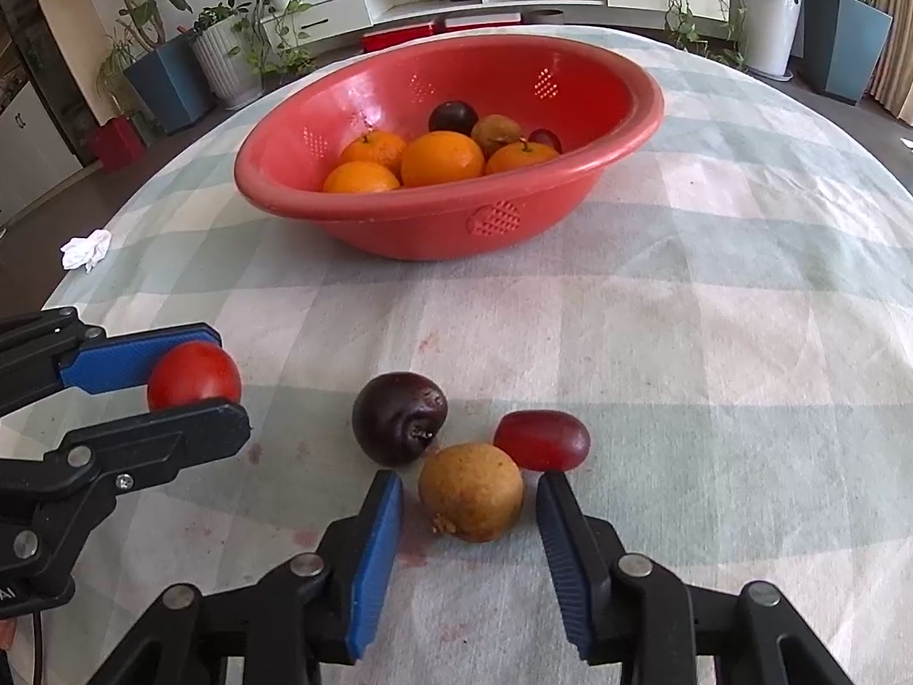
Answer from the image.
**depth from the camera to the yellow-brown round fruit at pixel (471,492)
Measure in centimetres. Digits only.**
10.8

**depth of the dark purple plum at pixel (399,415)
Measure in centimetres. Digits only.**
12.7

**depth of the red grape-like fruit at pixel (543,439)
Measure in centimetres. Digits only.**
12.1

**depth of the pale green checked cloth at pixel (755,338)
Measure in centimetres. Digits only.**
14.1

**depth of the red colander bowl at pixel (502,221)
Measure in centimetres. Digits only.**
14.9

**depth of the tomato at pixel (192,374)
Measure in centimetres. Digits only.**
10.9

